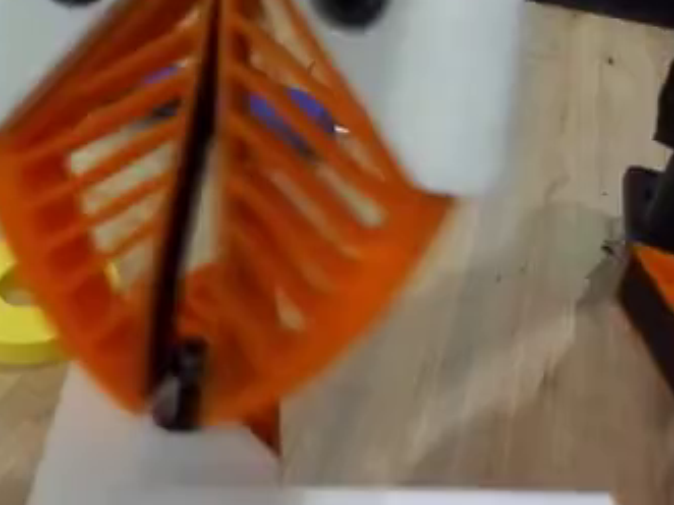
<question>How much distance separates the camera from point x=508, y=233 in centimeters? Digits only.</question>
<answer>51.2</answer>
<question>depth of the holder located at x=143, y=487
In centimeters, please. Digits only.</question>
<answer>11.4</answer>
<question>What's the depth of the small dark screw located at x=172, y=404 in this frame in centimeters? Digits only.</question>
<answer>15.9</answer>
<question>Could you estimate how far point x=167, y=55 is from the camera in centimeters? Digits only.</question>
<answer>14.1</answer>
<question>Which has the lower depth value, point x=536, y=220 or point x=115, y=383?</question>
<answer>point x=115, y=383</answer>
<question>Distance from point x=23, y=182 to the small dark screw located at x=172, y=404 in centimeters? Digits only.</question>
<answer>5.7</answer>
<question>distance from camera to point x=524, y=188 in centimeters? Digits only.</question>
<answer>56.3</answer>
